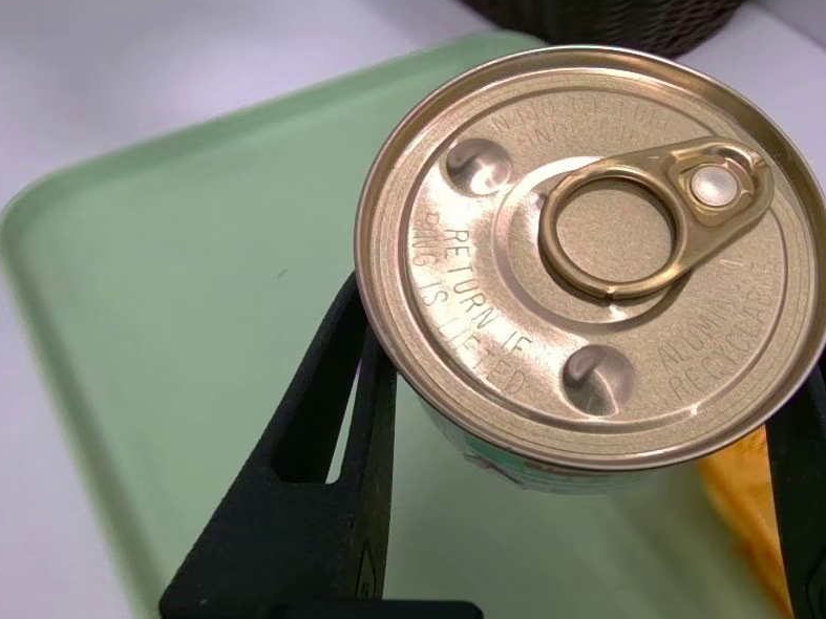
**Along the viewing direction, how far away is the can, in mm? Tell me briefly.**
The camera is 95 mm from the can.

**I'm wondering whether the can is less wide than 200 mm. Answer yes or no.**
Yes.

